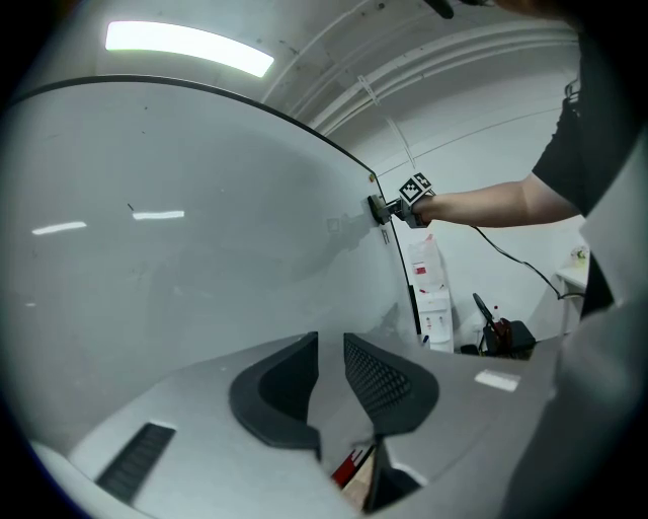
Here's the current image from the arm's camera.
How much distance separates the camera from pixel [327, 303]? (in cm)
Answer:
27.2cm
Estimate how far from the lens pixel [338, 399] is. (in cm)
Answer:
23.1cm
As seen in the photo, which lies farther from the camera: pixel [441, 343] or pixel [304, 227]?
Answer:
pixel [441, 343]
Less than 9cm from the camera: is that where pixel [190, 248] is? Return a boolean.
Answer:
false
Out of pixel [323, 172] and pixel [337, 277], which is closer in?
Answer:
pixel [337, 277]
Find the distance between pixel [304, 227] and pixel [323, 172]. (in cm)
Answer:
18.6cm
